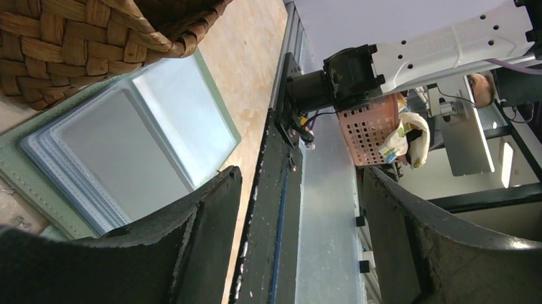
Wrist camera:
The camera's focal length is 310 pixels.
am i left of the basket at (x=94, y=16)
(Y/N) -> N.
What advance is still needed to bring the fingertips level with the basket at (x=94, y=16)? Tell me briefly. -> Along the tool axis, the basket at (x=94, y=16) sits beyond the tool tip by 18 mm.
